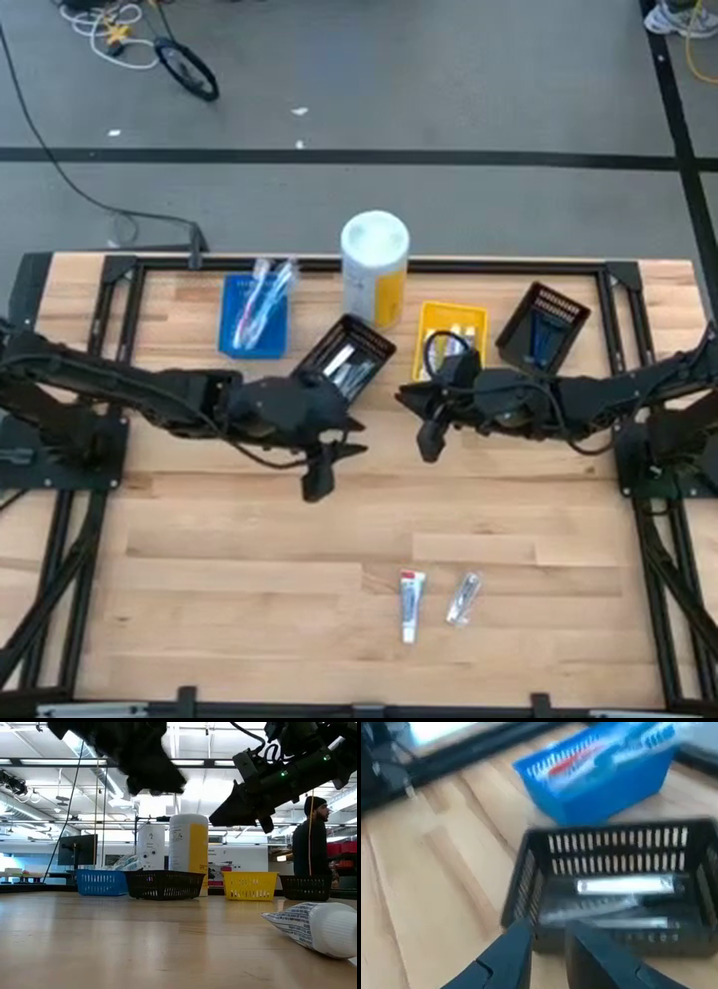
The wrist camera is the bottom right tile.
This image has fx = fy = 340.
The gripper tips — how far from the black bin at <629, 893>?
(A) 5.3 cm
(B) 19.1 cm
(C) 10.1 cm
B
